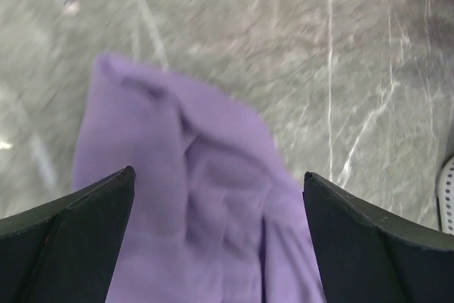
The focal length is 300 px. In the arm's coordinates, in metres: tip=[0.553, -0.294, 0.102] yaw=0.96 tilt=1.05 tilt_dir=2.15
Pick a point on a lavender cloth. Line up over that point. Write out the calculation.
Lavender cloth: pixel (218, 198)
Going straight down, the gripper lands at: (170, 171)
Gap right in the image ≈ 0.043 m
Gap up in the image ≈ -0.023 m
Image right, in the arm's axes = (cos(yaw), sin(yaw)) = (cos(0.96), sin(0.96)) = (0.574, 0.819)
Image up, in the arm's axes = (-sin(yaw), cos(yaw)) = (-0.819, 0.574)
Move = gap right × image right + gap up × image up = 0.043 × (0.574, 0.819) + (-0.023) × (-0.819, 0.574) = (0.044, 0.022) m
New position = tip + move = (0.553, -0.294) + (0.044, 0.022) = (0.597, -0.272) m
Distance to move = √(0.044² + 0.022²) = 0.049 m
Lined up already (within 0.02 m)? 0.049 ≥ 0.02, so no
